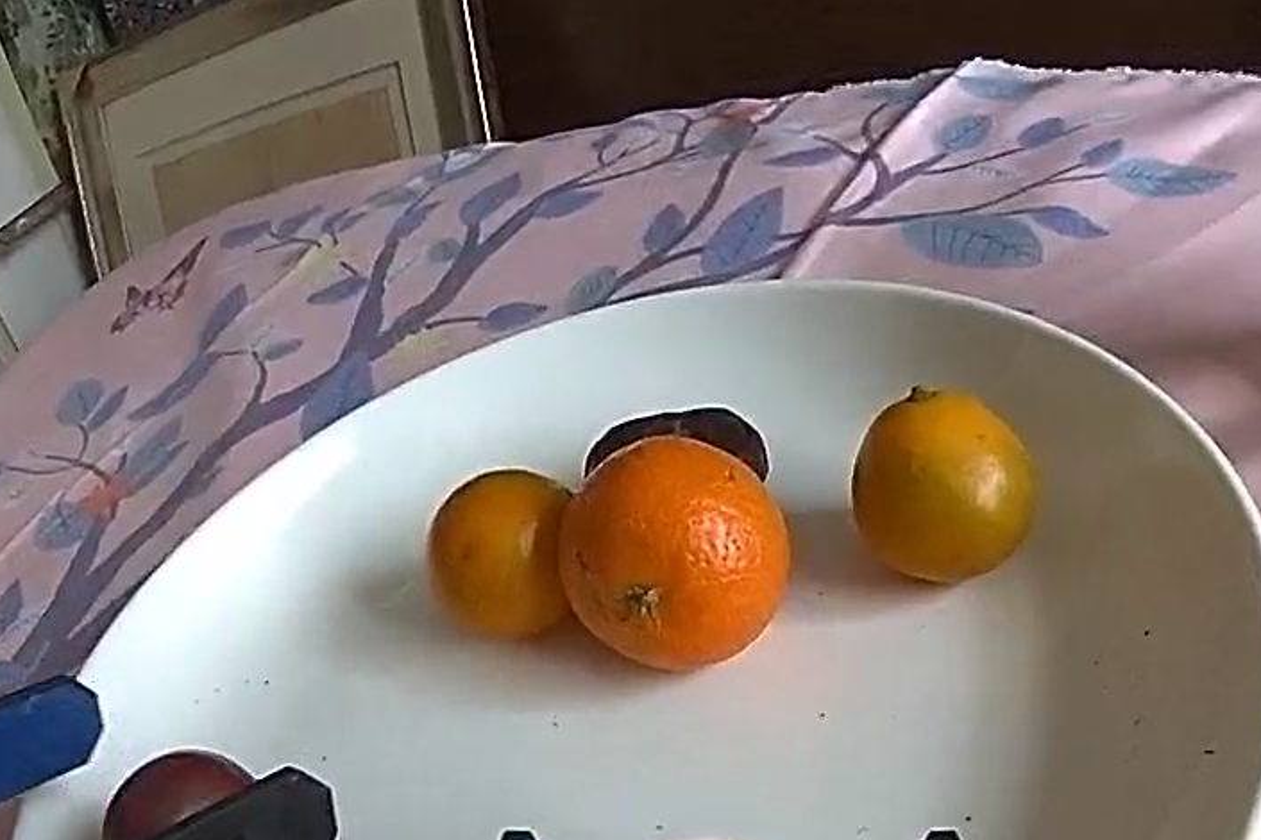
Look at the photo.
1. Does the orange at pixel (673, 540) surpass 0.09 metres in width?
Nope
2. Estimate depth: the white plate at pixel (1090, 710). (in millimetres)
189 millimetres
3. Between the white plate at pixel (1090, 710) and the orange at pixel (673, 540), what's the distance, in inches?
3.2 inches
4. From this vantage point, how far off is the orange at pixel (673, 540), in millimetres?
201 millimetres
